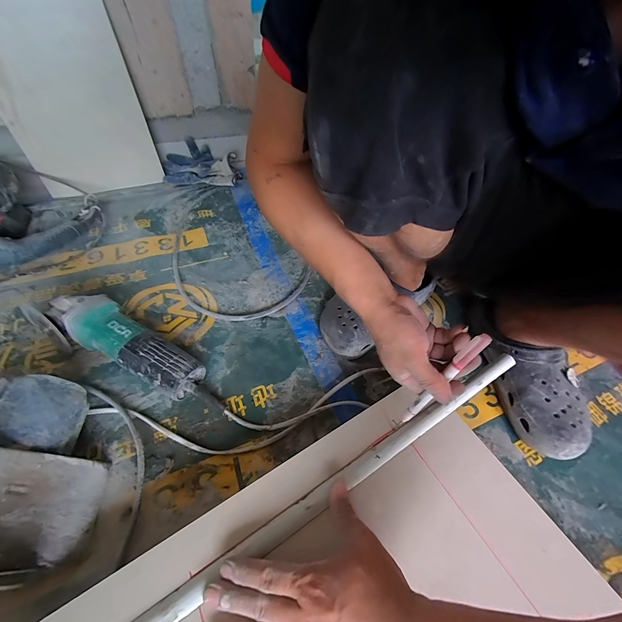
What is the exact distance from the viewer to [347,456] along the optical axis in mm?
342

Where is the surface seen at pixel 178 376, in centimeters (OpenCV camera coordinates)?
(-18.1, 9.0, 39.0)

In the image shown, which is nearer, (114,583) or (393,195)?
(393,195)

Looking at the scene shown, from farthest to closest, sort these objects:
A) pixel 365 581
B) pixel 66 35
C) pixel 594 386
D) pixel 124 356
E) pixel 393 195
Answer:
pixel 66 35, pixel 594 386, pixel 124 356, pixel 365 581, pixel 393 195

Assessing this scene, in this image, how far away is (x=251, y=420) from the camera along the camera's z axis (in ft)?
1.353

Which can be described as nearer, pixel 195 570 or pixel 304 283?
pixel 195 570

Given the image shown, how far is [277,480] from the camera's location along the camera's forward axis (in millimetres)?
320

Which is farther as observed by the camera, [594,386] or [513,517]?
[594,386]

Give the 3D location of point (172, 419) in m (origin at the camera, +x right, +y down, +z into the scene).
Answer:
(-0.198, 0.155, 0.406)

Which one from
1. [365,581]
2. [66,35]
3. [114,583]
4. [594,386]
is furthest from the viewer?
[66,35]

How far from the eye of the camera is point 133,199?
711 mm

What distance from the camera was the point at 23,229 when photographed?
606 millimetres

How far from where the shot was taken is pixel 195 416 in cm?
41.1

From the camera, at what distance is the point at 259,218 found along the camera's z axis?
69.9cm

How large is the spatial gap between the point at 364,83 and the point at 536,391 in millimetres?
460

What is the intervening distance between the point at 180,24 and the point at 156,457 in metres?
0.846

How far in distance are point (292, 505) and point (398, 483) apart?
0.120m

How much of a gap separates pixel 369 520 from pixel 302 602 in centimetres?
9.7

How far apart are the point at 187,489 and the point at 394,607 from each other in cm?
25.7

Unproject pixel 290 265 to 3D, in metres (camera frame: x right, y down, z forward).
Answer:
(-0.045, -0.098, 0.613)

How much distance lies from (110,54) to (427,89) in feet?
3.115

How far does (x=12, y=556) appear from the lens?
26.4cm

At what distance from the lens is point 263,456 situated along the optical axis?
1.259 feet
